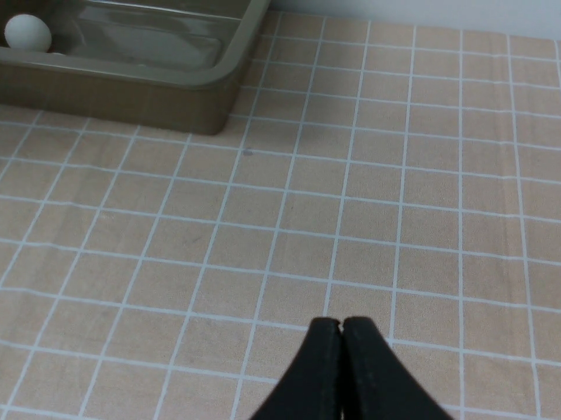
[request] How far does the point at x=347, y=85 lie from the point of view of this shot (cm)?
[reply] 51.3
[request] How far does the camera sit from the point at x=366, y=49 (cm)?
[reply] 54.3
[request] Is the camera closer to the point at x=522, y=160 than to the point at x=115, y=50? Reply YES or NO.
[reply] YES
[request] Estimate, in the real 3D scene, the distance from the point at x=366, y=49 to the point at x=44, y=337. In cm, please.
[reply] 39.1
[request] Roughly how far is the point at x=347, y=85 from the point at x=428, y=352 in the actual scene (cm)?
[reply] 27.3
[request] Can you tell how far the point at x=44, y=337 is from the camera (cm)?
[reply] 38.1
[request] What is the distance between the camera and the point at x=153, y=204 (cm)?
[reply] 44.2
[request] Measure the point at x=115, y=50 to the point at x=522, y=160, straight line. In cm, please.
[reply] 40.8
